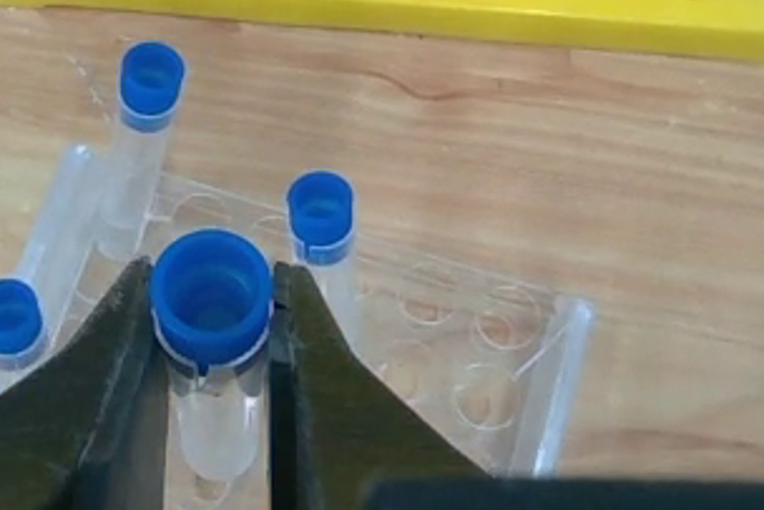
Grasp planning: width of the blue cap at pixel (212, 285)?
13 millimeters
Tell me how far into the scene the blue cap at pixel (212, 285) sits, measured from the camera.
115 millimeters
